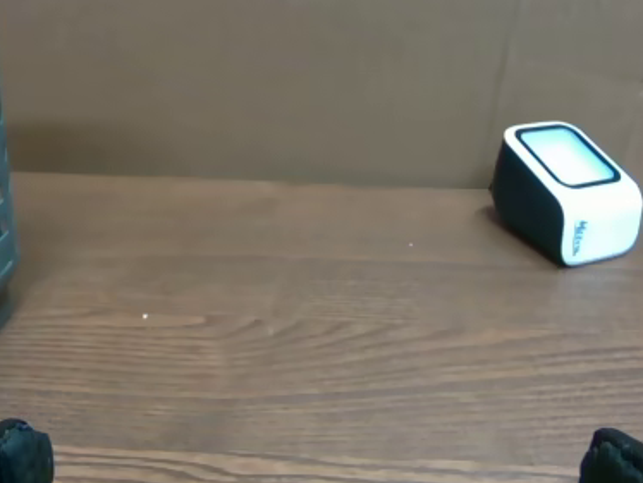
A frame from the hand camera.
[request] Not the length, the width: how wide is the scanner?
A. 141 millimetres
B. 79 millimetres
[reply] A. 141 millimetres
